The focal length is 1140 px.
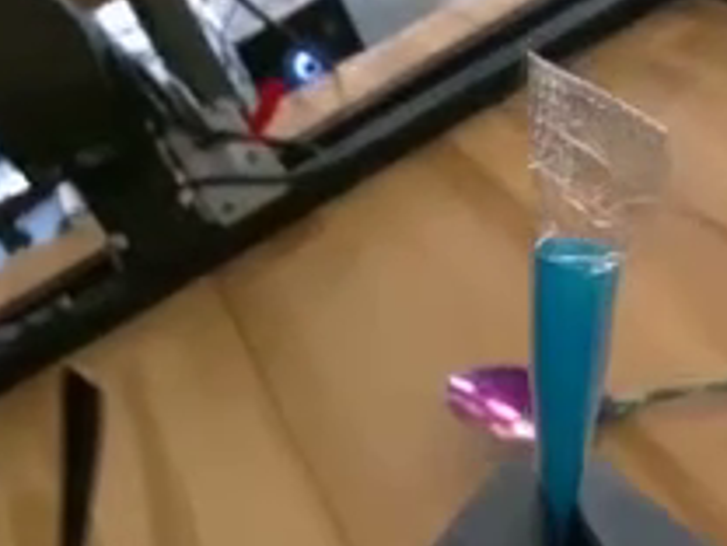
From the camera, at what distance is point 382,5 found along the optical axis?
11.859ft

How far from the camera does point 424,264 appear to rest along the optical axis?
594 mm

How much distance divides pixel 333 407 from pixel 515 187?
16.8 centimetres

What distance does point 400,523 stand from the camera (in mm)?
446

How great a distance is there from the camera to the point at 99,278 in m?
0.707

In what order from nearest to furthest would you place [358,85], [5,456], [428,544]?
1. [428,544]
2. [5,456]
3. [358,85]

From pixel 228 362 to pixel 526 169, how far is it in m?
0.192

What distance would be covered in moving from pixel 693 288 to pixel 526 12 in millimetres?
324

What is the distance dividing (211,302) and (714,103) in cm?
29.9

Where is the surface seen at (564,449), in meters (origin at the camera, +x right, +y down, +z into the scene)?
(0.017, 0.015, 0.096)

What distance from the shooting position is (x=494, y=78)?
70.3cm

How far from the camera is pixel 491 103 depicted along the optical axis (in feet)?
2.312

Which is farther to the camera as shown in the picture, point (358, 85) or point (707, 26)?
point (358, 85)

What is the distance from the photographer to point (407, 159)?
2.296ft

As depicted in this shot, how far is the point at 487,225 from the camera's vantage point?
1.949 feet

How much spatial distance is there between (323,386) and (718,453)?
0.207 m

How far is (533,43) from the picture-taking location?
2.331 ft

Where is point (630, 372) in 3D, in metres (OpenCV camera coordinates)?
(0.110, 0.041, 0.455)

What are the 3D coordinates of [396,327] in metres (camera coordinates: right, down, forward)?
(0.018, 0.027, 0.557)

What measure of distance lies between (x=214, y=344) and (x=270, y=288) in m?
0.048

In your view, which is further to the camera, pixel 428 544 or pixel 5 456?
pixel 5 456

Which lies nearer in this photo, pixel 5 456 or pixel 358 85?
pixel 5 456

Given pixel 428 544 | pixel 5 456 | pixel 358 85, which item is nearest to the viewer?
pixel 428 544
